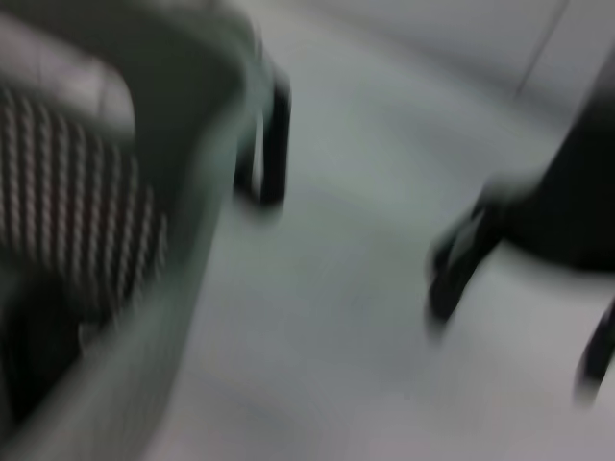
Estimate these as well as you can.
<question>Give the depth of pixel (110, 283) relative to the camera. (Unit: cm) Digits only.</question>
<answer>33.4</answer>
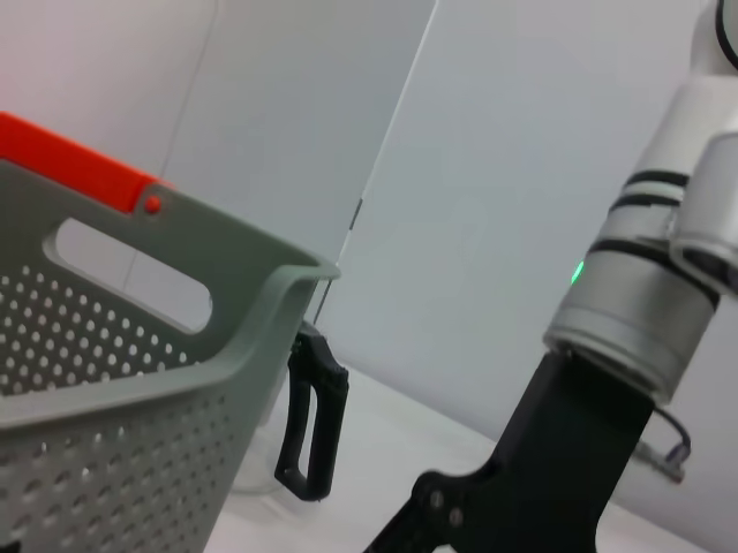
<question>Give the depth of pixel (239, 78) relative to the camera. (Unit: cm) Digits only.</question>
<answer>64.8</answer>
